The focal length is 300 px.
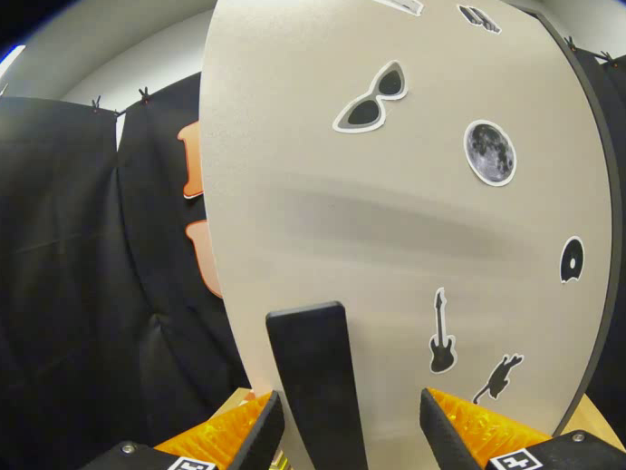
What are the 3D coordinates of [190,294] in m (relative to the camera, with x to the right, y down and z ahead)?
(-0.366, 0.188, 0.810)

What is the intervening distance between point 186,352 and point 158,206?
20.73 inches

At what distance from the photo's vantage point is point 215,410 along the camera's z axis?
0.816 meters

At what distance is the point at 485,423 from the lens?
3.18 inches

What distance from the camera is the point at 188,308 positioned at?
2.684 feet

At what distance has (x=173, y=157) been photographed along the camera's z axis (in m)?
0.801

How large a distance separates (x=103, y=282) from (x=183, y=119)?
63.3cm

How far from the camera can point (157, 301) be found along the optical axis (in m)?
0.841

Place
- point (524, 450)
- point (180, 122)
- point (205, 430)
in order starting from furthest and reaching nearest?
point (180, 122)
point (205, 430)
point (524, 450)

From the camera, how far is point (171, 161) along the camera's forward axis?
0.804 metres

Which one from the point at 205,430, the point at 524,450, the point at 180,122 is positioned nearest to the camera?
the point at 524,450

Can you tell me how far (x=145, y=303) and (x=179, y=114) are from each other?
686 mm

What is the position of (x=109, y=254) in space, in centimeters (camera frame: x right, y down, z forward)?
(-67.9, 4.4, 81.2)

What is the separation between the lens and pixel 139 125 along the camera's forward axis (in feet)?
2.777

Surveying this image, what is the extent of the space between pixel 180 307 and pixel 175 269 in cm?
13.0

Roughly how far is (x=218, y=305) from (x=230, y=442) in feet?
2.483

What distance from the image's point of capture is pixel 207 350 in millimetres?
804

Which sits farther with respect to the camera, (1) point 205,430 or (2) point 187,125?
(2) point 187,125

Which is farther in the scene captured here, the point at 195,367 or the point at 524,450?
the point at 195,367

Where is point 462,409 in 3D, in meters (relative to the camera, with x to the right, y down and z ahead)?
(0.065, 0.087, 0.097)

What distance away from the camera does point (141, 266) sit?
2.796ft

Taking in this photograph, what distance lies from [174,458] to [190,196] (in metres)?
0.821
